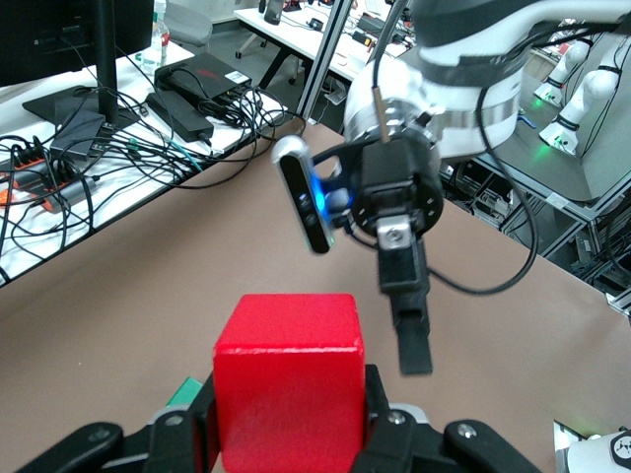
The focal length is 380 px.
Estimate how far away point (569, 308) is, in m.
1.07
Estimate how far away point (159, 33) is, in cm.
116.1
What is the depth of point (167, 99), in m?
1.03
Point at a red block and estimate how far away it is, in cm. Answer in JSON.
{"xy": [288, 359], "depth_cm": 12.2}
